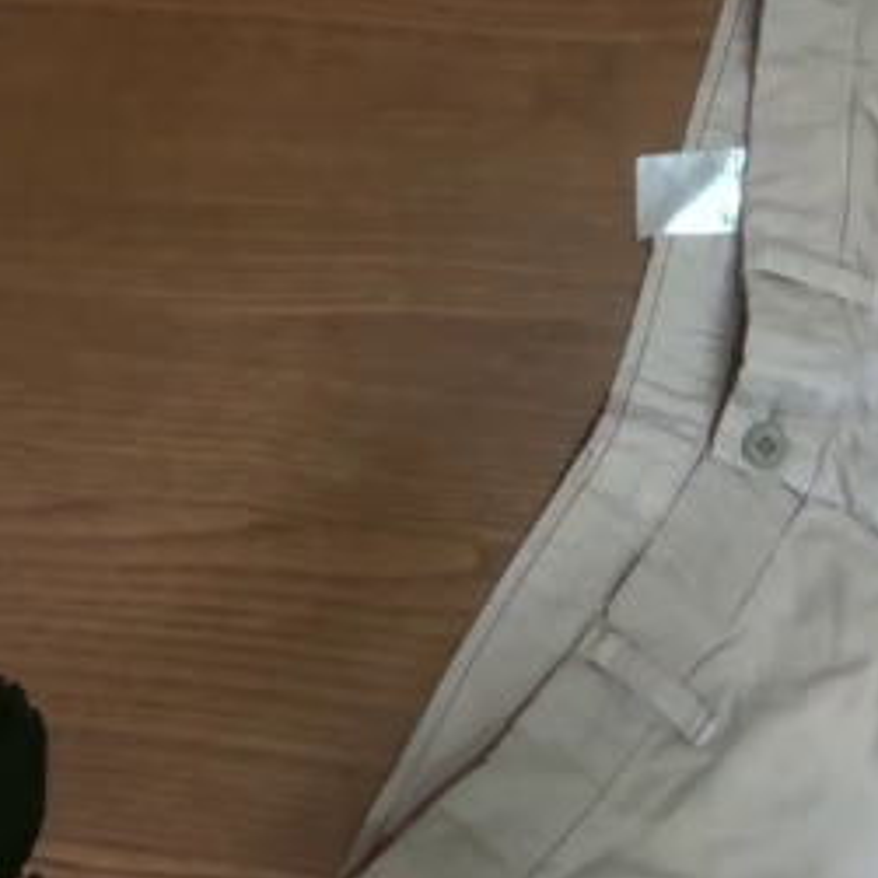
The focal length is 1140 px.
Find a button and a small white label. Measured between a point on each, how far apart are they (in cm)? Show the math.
Button: at (767, 442), depth ~ 43.6 cm
Small white label: at (690, 180), depth ~ 46.1 cm
Gap in the image plane ~ 10.7 cm
Depth gap = 46.1 - 43.6 = 2.5 cm
Total distance = sqrt(gap in the image plane**2 + depth gap**2) = sqrt(10.7**2 + 2.5**2) = 11.0 cm
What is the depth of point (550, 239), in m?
0.457
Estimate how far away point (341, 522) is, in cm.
43.3
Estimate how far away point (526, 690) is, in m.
0.418
